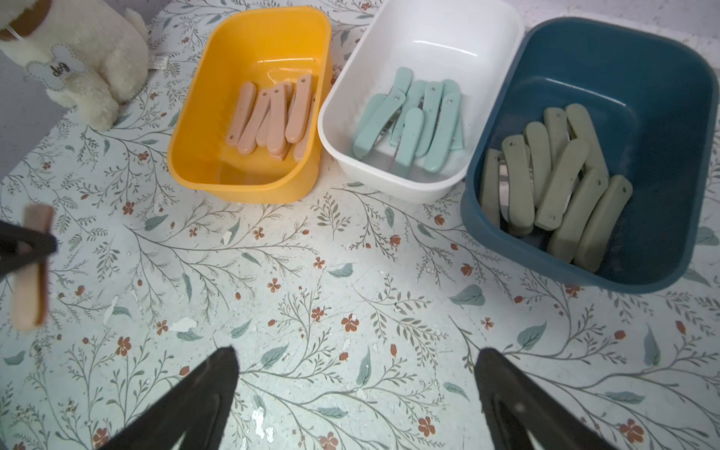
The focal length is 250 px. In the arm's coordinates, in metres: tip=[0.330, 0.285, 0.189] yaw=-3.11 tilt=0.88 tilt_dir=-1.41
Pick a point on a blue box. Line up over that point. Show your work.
Blue box: at (624, 58)
Spot straight below the gripper: (383, 346)
Error right in the picture ≈ 0.263 m
Error up in the picture ≈ 0.261 m
Picture right, in the arm's axes = (cos(yaw), sin(yaw)) = (cos(-3.11), sin(-3.11)) = (-1.000, -0.032)
Picture up, in the arm's axes = (-sin(yaw), cos(yaw)) = (0.032, -1.000)
Move = error right · picture right + error up · picture up = 0.263 · (-1.000, -0.032) + 0.261 · (0.032, -1.000) = (-0.255, -0.269) m
Target = tip + move = (0.330, 0.285) + (-0.255, -0.269) = (0.075, 0.016) m
Length of the move = √((-0.255)² + (-0.269)²) = 0.371 m
Lined up to begin with (within 0.02 m)? 0.371 ≥ 0.02, so no
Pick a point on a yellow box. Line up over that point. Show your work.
Yellow box: at (249, 27)
Spot straight below the gripper: (383, 346)
Error right in the picture ≈ -0.167 m
Error up in the picture ≈ 0.373 m
Picture right, in the arm's axes = (cos(yaw), sin(yaw)) = (cos(-3.11), sin(-3.11)) = (-1.000, -0.032)
Picture up, in the arm's axes = (-sin(yaw), cos(yaw)) = (0.032, -1.000)
Move = error right · picture right + error up · picture up = -0.167 · (-1.000, -0.032) + 0.373 · (0.032, -1.000) = (0.179, -0.368) m
Target = tip + move = (0.330, 0.285) + (0.179, -0.368) = (0.509, -0.083) m
Length of the move = √(0.179² + (-0.368)²) = 0.409 m
Lined up to begin with (within 0.02 m)? 0.409 ≥ 0.02, so no
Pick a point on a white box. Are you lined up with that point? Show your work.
White box: at (440, 35)
Spot straight below the gripper: (383, 346)
Error right in the picture ≈ 0.091 m
Error up in the picture ≈ 0.360 m
Picture right, in the arm's axes = (cos(yaw), sin(yaw)) = (cos(-3.11), sin(-3.11)) = (-1.000, -0.032)
Picture up, in the arm's axes = (-sin(yaw), cos(yaw)) = (0.032, -1.000)
Move = error right · picture right + error up · picture up = 0.091 · (-1.000, -0.032) + 0.360 · (0.032, -1.000) = (-0.079, -0.363) m
Target = tip + move = (0.330, 0.285) + (-0.079, -0.363) = (0.251, -0.078) m
Length of the move = √((-0.079)² + (-0.363)²) = 0.371 m
Lined up (within 0.02 m)? 0.371 ≥ 0.02, so no
